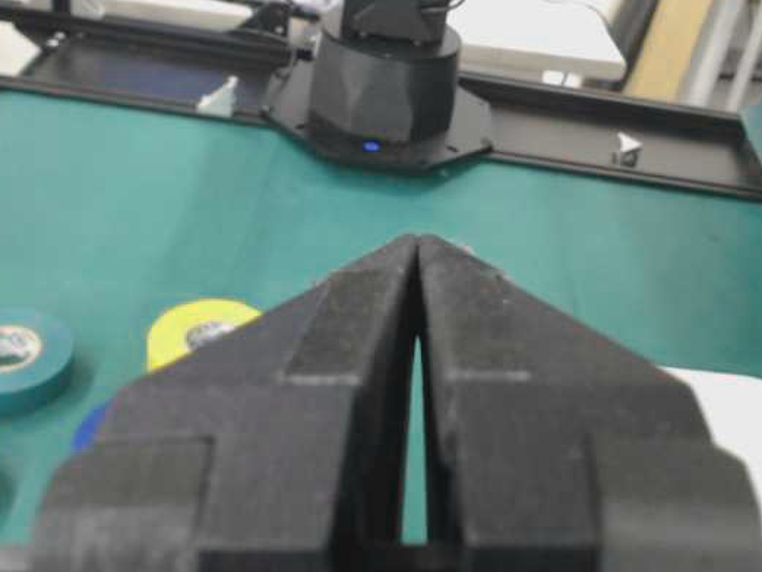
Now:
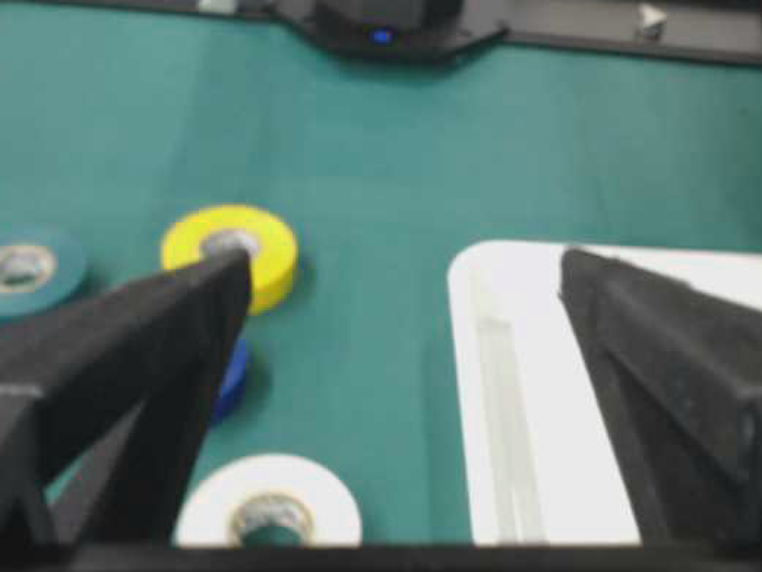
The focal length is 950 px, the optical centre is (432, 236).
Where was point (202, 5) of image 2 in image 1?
[201, 107]
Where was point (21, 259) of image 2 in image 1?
[8, 340]
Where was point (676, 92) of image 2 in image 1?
[650, 216]
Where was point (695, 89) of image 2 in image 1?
[668, 214]
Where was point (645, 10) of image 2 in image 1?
[622, 138]
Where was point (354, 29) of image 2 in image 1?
[345, 139]
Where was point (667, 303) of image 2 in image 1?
on the gripper
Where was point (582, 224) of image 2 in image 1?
hidden
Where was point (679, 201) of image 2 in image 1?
[651, 319]
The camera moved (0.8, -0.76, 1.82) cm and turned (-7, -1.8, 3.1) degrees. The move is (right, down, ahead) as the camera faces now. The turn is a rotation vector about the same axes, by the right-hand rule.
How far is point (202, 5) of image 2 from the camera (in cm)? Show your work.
In image 1: (201, 107)
Lens distortion: small
Without the rotation = (201, 107) rotated by (7, 1.8, -3.1) degrees = (217, 0)
Disparity in x = 217 - 202 = 15 px
Pixels from centre = 217 - 432 = -215 px
Depth = (focal length * move right - pixels from centre * move ahead) / disparity = (950 * 0.8 - (-215) * 1.82) / 15 = (760 - (-391.3)) / 15 = 1151.3 / 15 = 76.8 cm
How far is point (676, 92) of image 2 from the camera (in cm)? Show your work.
In image 1: (650, 216)
Lens distortion: small
Without the rotation = (650, 216) rotated by (7, 1.8, -3.1) degrees = (680, 86)
Disparity in y = 86 - 92 = -6 px, too small to triangulate
Depth by eye ≈ 75.2 cm
